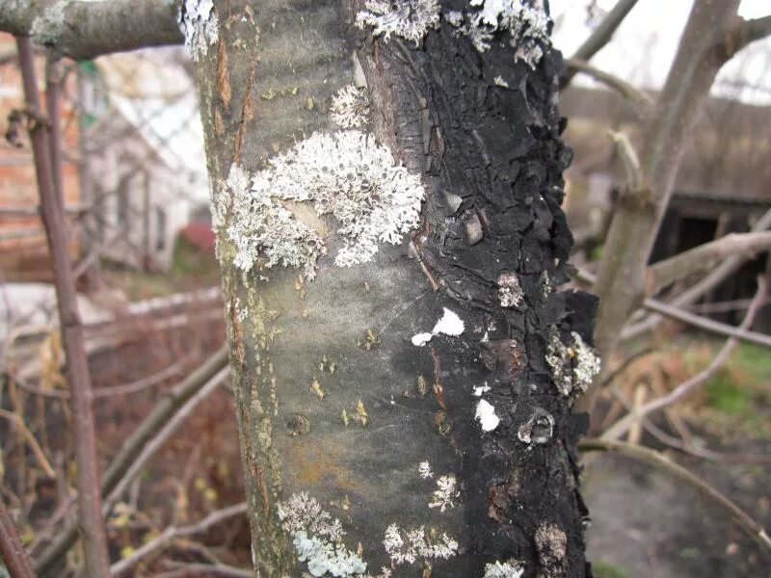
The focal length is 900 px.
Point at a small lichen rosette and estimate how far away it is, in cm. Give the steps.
Pixel: (335, 194)
Endpoints: (239, 232), (418, 178)
Size in pixels = sqrt((418 - 239)^2 + (232 - 178)^2) = 187 px
True size ≈ 5.9 cm
Distance = focal length * true size / size in pixels = 900 * 5.9 / 187 = 28.4 cm
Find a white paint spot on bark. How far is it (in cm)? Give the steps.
Pixel: (441, 328)
Endpoints: (412, 343), (461, 319)
Size in pixels = sqrt((461 - 412)^2 + (343 - 319)^2) = 55 px
True size ≈ 1.7 cm
Distance = focal length * true size / size in pixels = 900 * 1.7 / 55 = 27.8 cm
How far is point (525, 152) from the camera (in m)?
0.30
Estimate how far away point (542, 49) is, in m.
0.30
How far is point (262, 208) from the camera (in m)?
0.29
